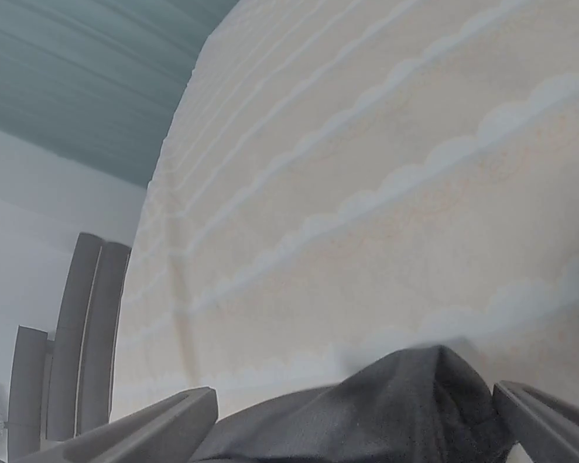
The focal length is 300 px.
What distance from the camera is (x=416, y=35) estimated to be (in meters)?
0.170

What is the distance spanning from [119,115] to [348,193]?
196.2cm

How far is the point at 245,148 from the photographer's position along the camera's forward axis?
1.005 feet

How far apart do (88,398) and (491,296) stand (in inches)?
76.03

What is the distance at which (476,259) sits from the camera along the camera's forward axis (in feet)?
0.334

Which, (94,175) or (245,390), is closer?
(245,390)

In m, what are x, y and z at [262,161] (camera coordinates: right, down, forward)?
(-0.024, -0.061, 0.266)

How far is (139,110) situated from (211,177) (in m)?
1.676

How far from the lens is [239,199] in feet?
0.906

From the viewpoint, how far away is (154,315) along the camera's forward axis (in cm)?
38.5

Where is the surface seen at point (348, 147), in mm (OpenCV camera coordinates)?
(36, -53, 183)

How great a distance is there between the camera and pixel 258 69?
0.382 meters

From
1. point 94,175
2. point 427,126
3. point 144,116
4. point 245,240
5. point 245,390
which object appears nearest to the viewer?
point 427,126

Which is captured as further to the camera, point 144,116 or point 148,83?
point 144,116

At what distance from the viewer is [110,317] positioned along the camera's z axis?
1.667 meters

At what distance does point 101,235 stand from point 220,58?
5.391 ft

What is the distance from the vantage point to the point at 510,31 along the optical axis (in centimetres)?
11.5

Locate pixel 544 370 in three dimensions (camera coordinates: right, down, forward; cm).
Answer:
(8.0, 4.5, 7.0)

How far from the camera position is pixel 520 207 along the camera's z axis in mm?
93

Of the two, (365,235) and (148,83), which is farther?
(148,83)

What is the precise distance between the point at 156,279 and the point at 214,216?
0.188 meters

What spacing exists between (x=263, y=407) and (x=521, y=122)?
0.196 metres

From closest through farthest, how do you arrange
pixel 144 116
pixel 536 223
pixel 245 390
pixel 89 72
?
pixel 536 223
pixel 245 390
pixel 89 72
pixel 144 116
